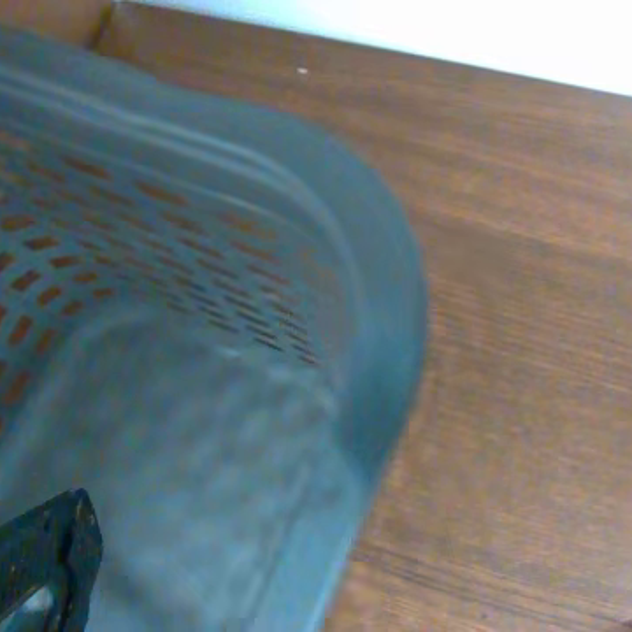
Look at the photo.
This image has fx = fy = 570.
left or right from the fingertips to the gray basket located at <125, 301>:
left
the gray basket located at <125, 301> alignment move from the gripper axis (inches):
7.5 to the left; 4.0 down
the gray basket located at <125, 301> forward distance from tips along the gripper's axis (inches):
12.1
